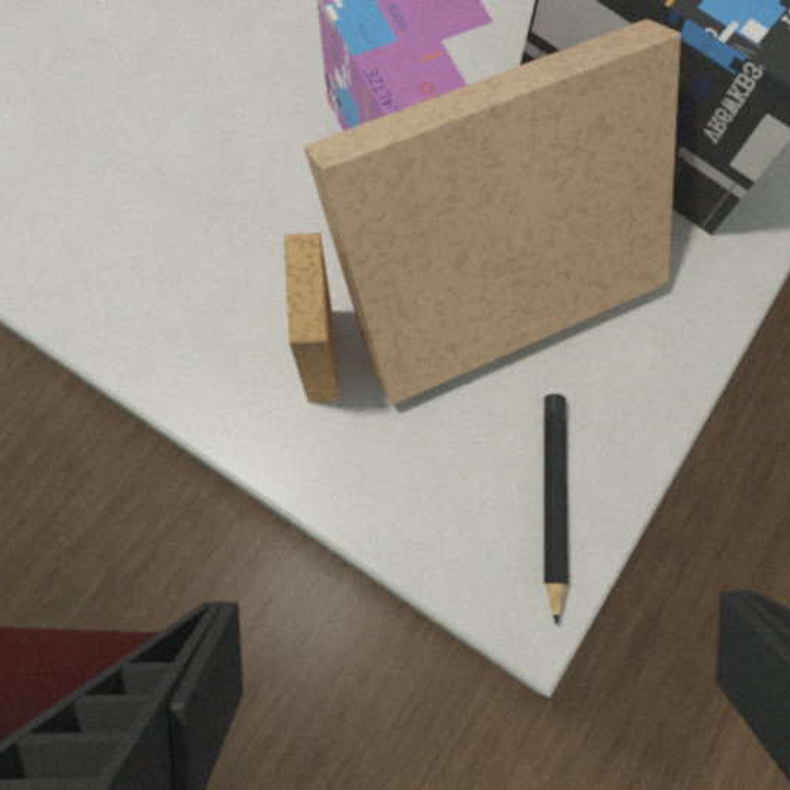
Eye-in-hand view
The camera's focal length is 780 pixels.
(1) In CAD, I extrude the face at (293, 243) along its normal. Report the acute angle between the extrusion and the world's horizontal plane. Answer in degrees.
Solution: 88
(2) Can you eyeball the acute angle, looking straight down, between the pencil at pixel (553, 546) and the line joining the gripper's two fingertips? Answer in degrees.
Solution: 86
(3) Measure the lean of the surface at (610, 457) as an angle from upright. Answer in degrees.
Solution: 90
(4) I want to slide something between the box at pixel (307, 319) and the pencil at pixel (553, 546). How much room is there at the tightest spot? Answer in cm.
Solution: 9.6
